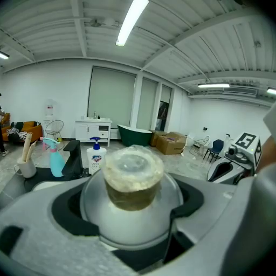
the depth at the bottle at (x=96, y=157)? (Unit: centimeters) about 33.1 centimeters
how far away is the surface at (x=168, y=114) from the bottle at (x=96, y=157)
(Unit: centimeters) about 411.9 centimeters
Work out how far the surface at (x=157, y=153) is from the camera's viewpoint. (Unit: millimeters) about 2556 millimeters
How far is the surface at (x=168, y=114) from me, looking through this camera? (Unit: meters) about 3.864 meters
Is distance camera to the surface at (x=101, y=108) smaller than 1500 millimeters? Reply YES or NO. NO
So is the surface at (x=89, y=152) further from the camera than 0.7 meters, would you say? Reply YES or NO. NO
